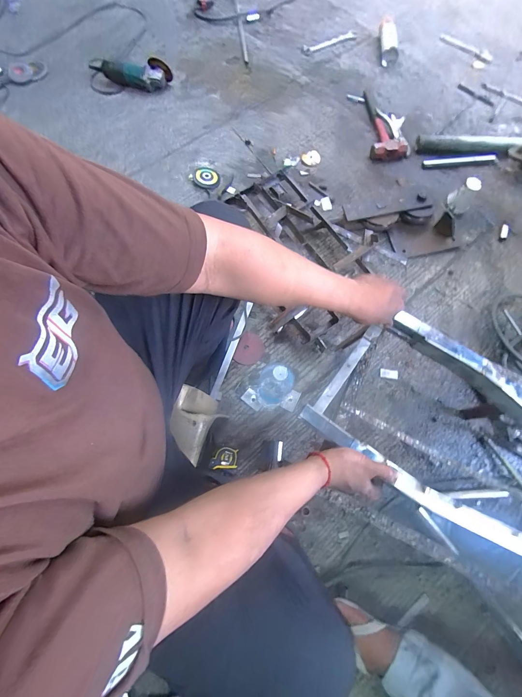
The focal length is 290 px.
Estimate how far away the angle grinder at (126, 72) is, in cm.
117.3
